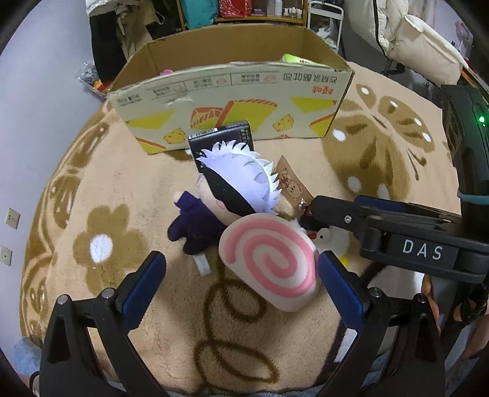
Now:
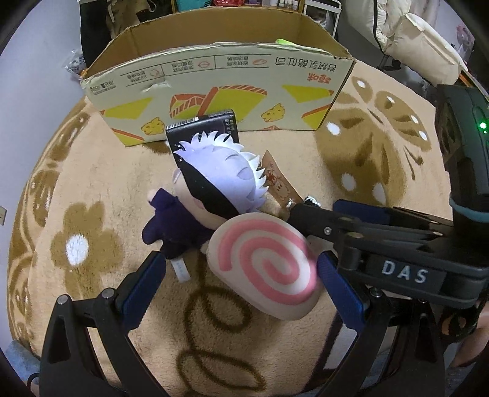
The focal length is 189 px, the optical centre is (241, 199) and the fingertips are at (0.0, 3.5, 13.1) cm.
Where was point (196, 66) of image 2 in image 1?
[215, 83]
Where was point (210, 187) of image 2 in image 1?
[230, 190]
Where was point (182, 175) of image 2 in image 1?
[205, 179]
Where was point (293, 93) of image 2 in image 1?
[300, 105]
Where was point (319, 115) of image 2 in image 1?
[325, 124]
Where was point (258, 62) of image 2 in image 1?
[268, 78]
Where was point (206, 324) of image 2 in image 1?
[224, 314]
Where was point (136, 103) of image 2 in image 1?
[159, 115]
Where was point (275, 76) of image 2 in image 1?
[283, 90]
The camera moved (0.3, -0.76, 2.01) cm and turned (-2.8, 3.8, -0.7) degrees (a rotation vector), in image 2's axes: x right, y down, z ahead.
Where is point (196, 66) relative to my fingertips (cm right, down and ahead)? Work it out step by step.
Same point in image 1: (215, 83)
Lens distortion: too large to triangulate
Depth ≈ 11.4 cm
Right of the camera ≈ -3.4 cm
Down from the camera ≈ -10.1 cm
From the fingertips = (right, down, depth) - fingertips = (-3.4, -10.1, 11.4) - (0.0, 3.5, 13.1) = (-3.4, -13.6, -1.7) cm
Is that point where the fingertips would close? no
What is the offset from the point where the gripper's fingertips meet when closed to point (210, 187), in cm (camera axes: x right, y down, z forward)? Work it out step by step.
Same point in image 1: (230, 190)
Lens distortion: small
Without the rotation = (230, 190) rotated by (2.8, -3.8, 0.7) degrees = (217, 180)
Shift in x = 217 - 210 = 7 px, too small to triangulate
Depth ≈ 13.3 cm
Right of the camera = (x - centre x) · depth / focal length = (210 - 241) · 13.3 / 189 = -2.2 cm
Down from the camera = (y - centre y) · depth / focal length = (187 - 199) · 13.3 / 189 = -0.8 cm
From the fingertips = (right, down, depth) - fingertips = (-2.2, -0.8, 13.3) - (0.0, 3.5, 13.1) = (-2.2, -4.3, 0.2) cm
Is that point where the fingertips would close? no
